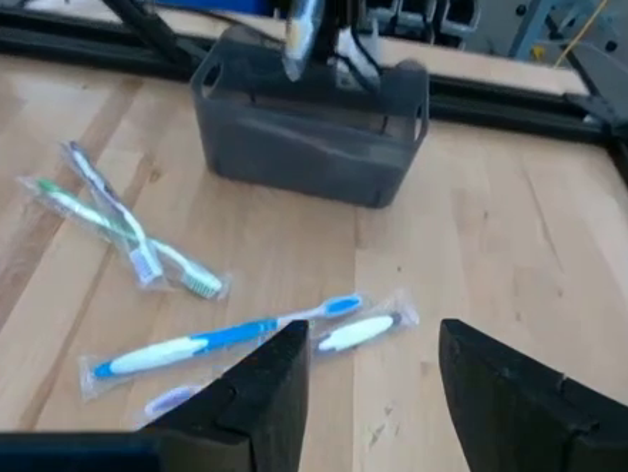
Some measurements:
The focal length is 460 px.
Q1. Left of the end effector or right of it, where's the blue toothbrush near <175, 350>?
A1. My answer: left.

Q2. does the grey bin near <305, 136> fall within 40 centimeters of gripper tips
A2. Yes.

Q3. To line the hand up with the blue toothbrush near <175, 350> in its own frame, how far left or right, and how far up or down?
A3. The gripper should go 11.1 centimeters to the left and 10.5 centimeters down.

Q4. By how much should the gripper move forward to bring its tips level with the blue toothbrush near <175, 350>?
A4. 16.3 centimeters from the fingertips.

